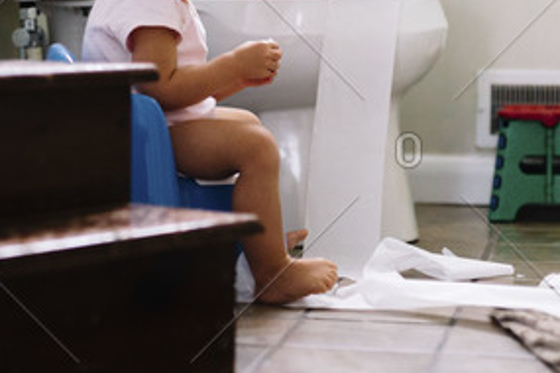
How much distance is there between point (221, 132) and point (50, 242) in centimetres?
57

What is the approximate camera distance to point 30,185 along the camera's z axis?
1360 mm

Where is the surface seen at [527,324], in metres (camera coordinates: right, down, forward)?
(0.28, 0.16, 1.64)

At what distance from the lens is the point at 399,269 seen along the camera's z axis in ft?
6.55

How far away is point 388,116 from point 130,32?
554 mm

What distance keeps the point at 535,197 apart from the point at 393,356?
3.65ft

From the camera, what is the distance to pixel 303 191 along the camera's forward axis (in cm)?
214

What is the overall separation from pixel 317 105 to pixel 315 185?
13cm

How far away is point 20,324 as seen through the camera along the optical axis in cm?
126

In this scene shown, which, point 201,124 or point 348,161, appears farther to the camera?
point 348,161

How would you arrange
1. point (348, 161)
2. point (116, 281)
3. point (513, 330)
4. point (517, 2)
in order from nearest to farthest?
point (116, 281) < point (513, 330) < point (348, 161) < point (517, 2)

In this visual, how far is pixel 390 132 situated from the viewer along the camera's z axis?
2287 millimetres

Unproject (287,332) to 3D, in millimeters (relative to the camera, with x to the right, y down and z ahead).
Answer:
(8, 169, 1646)

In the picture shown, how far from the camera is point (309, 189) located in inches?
83.1

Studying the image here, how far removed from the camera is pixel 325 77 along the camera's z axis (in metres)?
2.14

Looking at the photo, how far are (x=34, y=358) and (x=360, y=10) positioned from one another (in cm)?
105

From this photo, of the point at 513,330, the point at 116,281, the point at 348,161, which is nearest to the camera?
the point at 116,281

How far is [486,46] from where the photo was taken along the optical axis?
2783mm

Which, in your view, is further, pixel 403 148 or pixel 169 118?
pixel 403 148

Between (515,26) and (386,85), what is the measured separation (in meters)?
0.69

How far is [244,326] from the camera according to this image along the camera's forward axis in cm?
168

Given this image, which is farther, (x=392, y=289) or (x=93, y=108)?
(x=392, y=289)

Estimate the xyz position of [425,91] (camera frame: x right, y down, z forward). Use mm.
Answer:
(286, -188, 2807)
